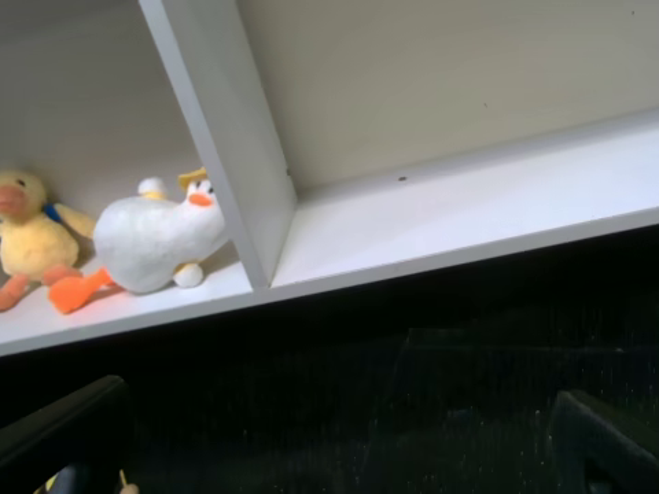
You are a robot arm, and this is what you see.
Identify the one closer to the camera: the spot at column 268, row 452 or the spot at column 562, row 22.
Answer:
the spot at column 268, row 452
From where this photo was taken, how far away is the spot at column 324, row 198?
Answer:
45.1 centimeters
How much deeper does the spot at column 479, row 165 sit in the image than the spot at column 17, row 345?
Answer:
6.7 centimeters
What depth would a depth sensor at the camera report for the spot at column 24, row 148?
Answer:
43.7 centimeters
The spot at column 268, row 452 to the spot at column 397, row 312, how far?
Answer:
15.7 centimeters
